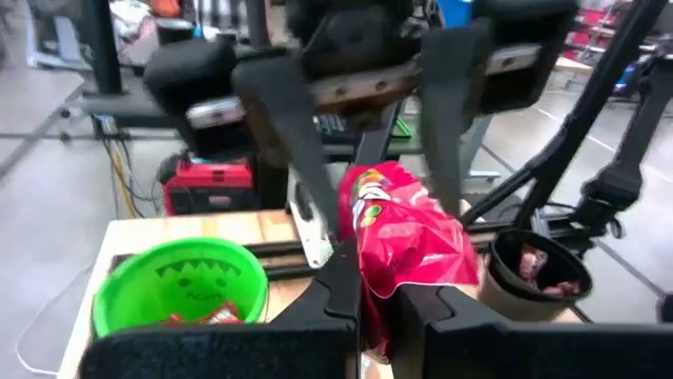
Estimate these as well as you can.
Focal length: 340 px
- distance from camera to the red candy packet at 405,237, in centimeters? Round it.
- 8 cm
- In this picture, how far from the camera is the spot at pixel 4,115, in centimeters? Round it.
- 243 cm
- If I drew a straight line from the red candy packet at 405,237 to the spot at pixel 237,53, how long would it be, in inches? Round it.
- 5 in
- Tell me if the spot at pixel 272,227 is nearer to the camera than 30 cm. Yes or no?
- no
